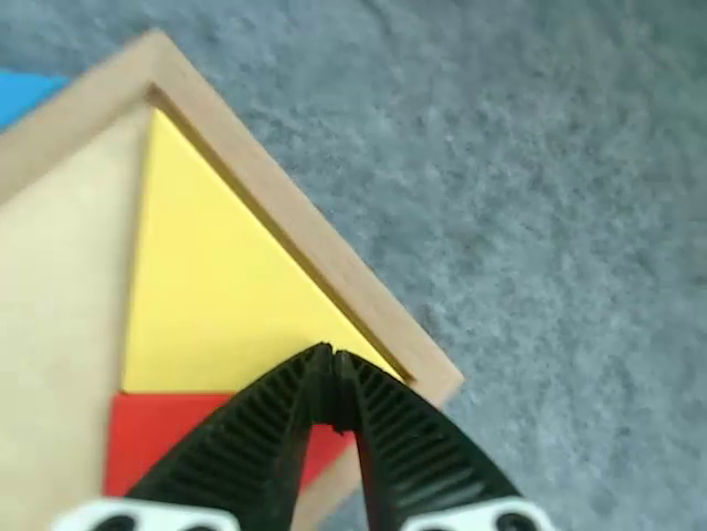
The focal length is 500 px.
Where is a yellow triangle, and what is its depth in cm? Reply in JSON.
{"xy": [224, 304], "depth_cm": 12.1}
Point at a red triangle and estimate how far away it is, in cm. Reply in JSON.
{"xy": [148, 423], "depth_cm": 11.7}
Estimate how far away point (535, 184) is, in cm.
14.7
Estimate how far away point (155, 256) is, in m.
0.118
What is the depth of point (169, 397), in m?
0.118
